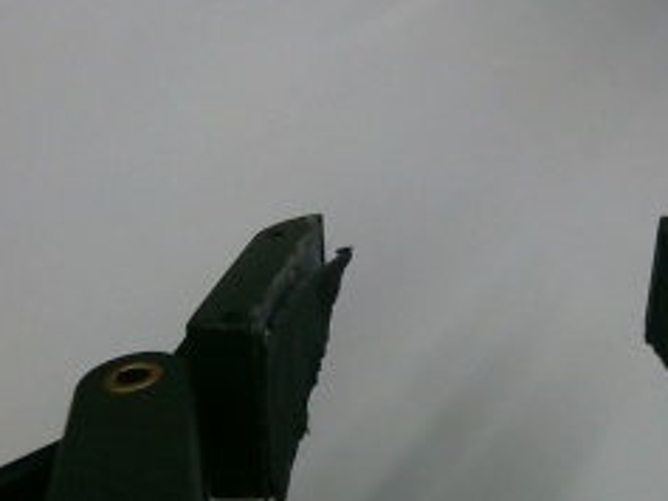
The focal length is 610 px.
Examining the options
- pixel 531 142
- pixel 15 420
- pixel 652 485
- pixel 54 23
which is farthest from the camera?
pixel 54 23

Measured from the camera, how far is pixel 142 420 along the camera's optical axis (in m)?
0.07

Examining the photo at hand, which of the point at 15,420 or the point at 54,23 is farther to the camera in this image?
the point at 54,23

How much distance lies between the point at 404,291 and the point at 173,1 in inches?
7.22

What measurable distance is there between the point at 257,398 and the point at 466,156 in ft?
0.56

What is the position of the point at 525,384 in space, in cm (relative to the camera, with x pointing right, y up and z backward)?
(5.7, -4.0, -17.6)

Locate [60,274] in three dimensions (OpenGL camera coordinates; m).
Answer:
(-0.083, -0.007, -0.205)

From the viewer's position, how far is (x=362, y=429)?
0.561 feet

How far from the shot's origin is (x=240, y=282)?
0.273ft

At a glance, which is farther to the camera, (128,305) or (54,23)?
(54,23)

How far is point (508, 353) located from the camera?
0.595ft

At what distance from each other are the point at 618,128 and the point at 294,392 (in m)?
0.20

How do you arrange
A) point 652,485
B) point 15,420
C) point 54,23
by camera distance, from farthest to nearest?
point 54,23
point 15,420
point 652,485

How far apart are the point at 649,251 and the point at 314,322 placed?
0.508 ft

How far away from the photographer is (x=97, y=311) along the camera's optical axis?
0.646 ft

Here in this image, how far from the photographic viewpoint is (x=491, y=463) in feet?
0.54

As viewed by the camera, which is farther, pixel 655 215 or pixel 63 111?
pixel 63 111

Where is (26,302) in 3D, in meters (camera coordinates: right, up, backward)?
(-0.090, -0.015, -0.200)

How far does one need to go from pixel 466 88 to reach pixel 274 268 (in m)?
0.19

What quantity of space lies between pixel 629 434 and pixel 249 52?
20.8 cm

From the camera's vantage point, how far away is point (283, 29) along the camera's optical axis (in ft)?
0.90

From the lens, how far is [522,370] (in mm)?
178

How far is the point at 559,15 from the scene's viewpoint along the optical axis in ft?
0.91
